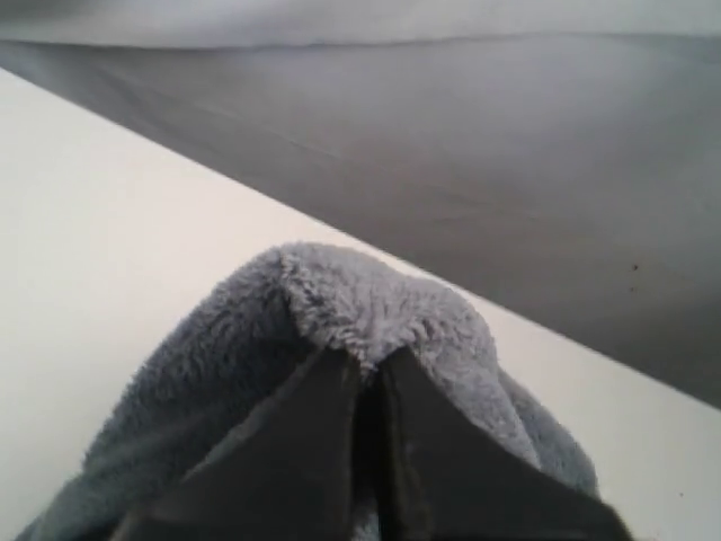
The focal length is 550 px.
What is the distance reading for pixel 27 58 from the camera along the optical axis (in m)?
0.901

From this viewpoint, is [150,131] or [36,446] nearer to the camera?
[36,446]

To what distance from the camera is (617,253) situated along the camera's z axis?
0.703 m

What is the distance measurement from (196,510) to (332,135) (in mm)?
725

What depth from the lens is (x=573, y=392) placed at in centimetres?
40.0

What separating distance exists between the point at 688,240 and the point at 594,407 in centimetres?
36.3

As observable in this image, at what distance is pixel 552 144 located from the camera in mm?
648

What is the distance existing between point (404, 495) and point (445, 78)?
0.633 metres

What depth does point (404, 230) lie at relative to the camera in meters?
0.810

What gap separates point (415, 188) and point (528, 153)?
16.0 centimetres

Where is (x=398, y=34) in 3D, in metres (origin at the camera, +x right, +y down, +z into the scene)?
(0.044, -0.242, 0.634)

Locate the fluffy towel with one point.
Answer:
(372, 306)

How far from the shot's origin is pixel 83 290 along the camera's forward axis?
1.221 feet

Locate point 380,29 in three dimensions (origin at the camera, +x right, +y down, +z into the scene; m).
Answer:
(0.023, -0.248, 0.638)

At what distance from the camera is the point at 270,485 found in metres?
0.061

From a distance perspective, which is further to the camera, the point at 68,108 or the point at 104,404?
the point at 68,108

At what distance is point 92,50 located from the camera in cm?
82.9

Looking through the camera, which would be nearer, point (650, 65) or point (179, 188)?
point (179, 188)
